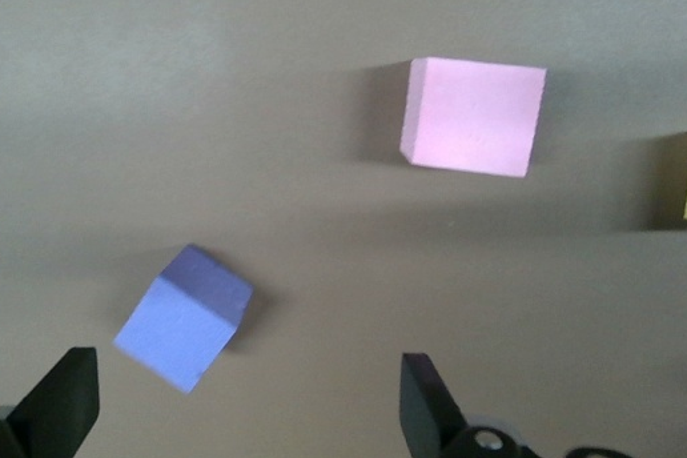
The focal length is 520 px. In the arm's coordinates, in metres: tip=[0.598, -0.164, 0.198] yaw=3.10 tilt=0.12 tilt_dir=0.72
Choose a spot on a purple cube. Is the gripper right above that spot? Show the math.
Purple cube: at (183, 317)
Where the gripper would land: (293, 222)
Offset right in the picture ≈ -0.065 m
Offset up in the picture ≈ -0.046 m
Picture right, in the arm's axes = (cos(yaw), sin(yaw)) = (cos(3.10), sin(3.10)) = (-0.999, 0.042)
Picture up, in the arm's axes = (-sin(yaw), cos(yaw)) = (-0.042, -0.999)
Move = offset right × picture right + offset up × picture up = -0.065 × (-0.999, 0.042) + (-0.046) × (-0.042, -0.999) = (0.067, 0.043) m
Target = tip + move = (0.598, -0.164) + (0.067, 0.043) = (0.665, -0.121) m
Distance to move = √(0.067² + 0.043²) = 0.080 m
Lined up (within 0.02 m)? 0.080 ≥ 0.02, so no
